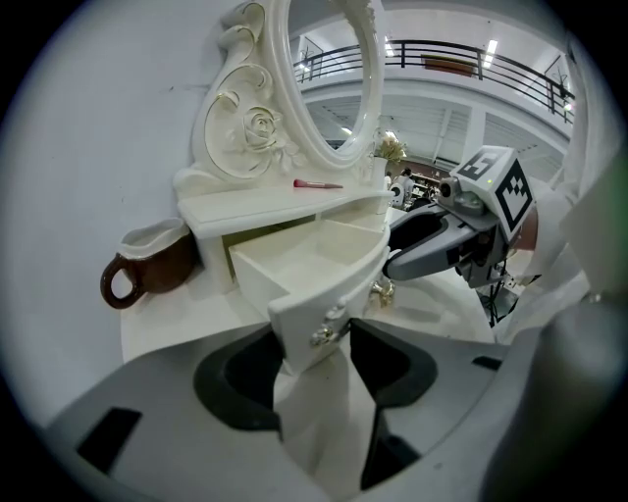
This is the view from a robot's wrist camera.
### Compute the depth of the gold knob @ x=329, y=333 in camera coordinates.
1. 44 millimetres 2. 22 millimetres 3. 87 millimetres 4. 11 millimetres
3

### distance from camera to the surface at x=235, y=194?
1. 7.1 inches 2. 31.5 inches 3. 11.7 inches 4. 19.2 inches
1

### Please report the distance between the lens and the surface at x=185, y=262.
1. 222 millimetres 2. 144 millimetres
2

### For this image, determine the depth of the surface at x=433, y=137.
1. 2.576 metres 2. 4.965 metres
1

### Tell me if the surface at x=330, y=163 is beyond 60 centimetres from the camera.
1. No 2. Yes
1

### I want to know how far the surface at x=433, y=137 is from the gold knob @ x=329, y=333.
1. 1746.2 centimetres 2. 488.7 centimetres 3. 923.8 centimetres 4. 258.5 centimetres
2

